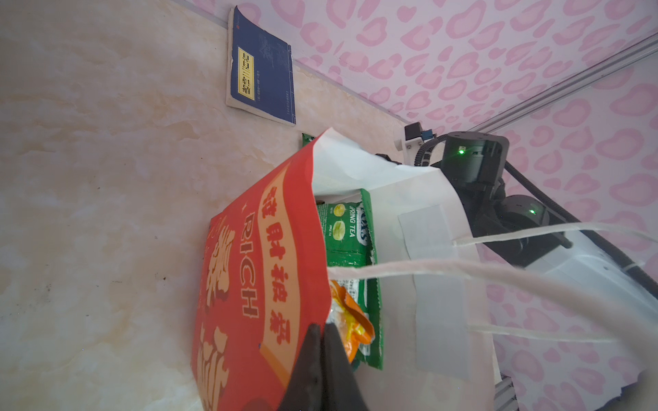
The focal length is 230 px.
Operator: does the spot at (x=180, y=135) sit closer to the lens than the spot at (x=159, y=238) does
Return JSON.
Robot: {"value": false}
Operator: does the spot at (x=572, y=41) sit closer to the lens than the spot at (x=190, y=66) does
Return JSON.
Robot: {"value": false}
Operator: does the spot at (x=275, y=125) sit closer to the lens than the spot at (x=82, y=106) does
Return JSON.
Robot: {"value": false}
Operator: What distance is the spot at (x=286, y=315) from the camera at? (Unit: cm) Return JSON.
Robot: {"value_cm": 10.6}
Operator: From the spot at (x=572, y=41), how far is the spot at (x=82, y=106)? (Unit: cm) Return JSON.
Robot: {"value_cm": 94.4}
